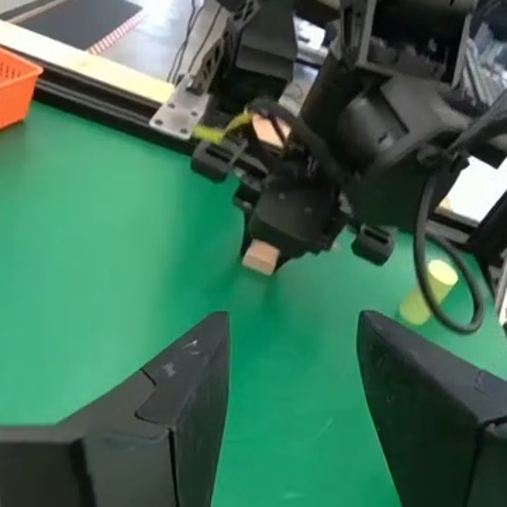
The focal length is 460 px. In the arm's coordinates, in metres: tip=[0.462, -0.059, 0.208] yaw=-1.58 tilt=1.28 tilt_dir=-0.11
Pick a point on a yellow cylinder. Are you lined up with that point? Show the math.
Yellow cylinder: at (441, 276)
Going straight down, the gripper lands: below the picture
Gap right in the picture ≈ 0.215 m
Gap up in the picture ≈ 0.246 m
Picture right, in the arm's axes = (cos(yaw), sin(yaw)) = (cos(-1.58), sin(-1.58)) = (-0.009, -1.000)
Picture up, in the arm's axes = (-sin(yaw), cos(yaw)) = (1.000, -0.009)
Move = gap right · picture right + gap up · picture up = 0.215 · (-0.009, -1.000) + 0.246 · (1.000, -0.009) = (0.244, -0.217) m
Target = tip + move = (0.462, -0.059) + (0.244, -0.217) = (0.706, -0.276) m
Length of the move = √(0.244² + (-0.217)²) = 0.327 m
Lined up (within 0.02 m)? 0.327 ≥ 0.02, so no
